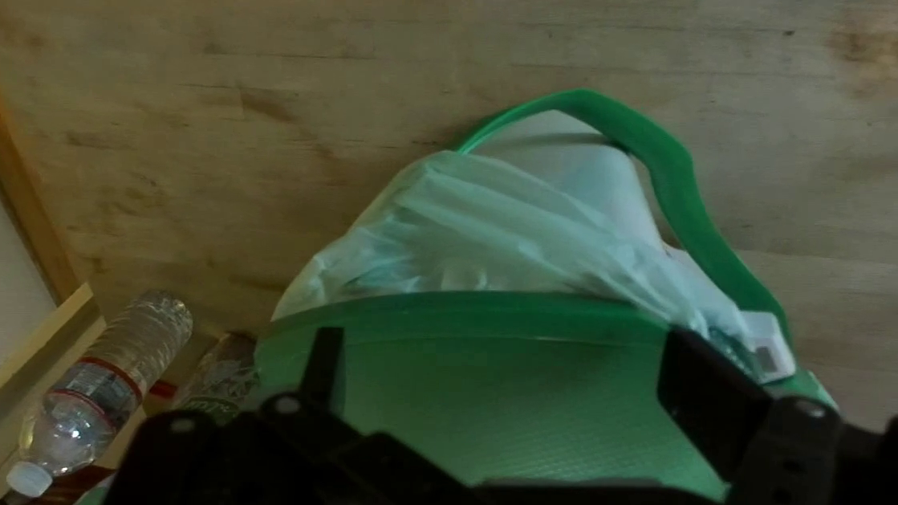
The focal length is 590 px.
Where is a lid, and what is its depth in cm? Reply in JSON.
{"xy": [29, 478], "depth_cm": 42.5}
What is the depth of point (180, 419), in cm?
10.7
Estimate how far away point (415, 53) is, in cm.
36.8
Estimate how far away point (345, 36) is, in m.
0.371
